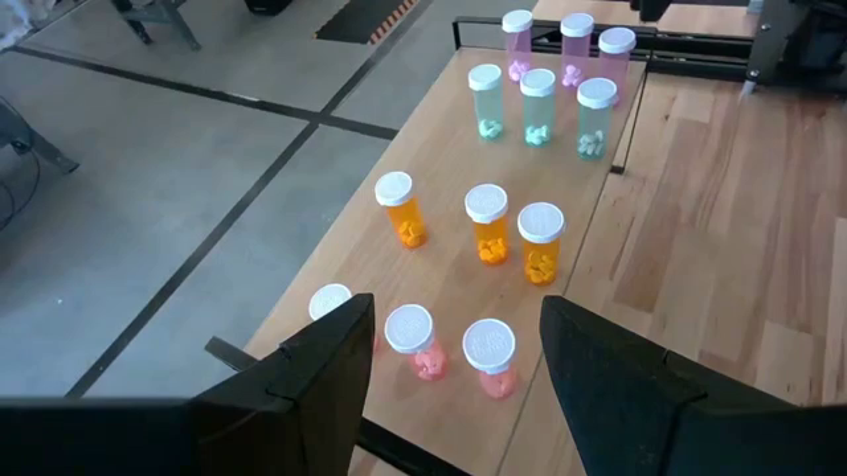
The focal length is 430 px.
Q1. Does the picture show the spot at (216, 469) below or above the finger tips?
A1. Below.

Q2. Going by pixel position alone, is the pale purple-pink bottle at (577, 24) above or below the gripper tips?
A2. Above.

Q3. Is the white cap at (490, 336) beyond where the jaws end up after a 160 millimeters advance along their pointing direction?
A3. No.

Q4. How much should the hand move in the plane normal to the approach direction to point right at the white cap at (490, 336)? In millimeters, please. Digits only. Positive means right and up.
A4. [+22, -66]

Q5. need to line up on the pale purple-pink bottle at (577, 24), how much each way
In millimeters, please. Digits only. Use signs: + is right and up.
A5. [+119, +106]

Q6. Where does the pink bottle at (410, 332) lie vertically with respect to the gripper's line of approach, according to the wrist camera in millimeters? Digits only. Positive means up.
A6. -70

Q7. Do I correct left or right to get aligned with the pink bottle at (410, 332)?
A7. left

